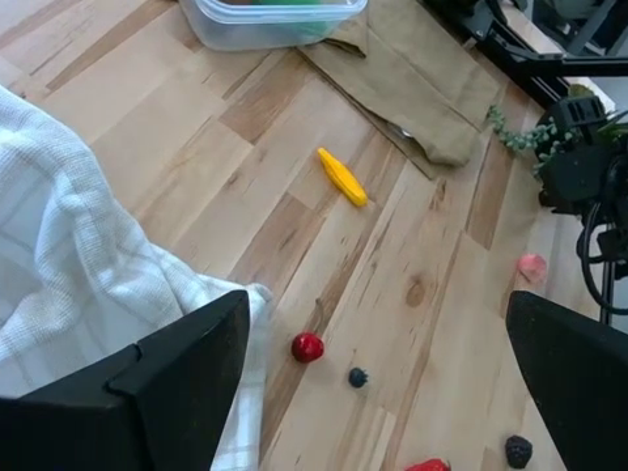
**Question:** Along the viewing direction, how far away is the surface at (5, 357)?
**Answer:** 22.5 centimeters

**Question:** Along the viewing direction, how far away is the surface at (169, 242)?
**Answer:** 31.9 centimeters

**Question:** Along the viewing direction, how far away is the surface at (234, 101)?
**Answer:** 38.7 centimeters

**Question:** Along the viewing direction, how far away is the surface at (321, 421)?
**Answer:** 31.7 centimeters

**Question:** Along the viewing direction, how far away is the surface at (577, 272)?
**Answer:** 50.6 centimeters

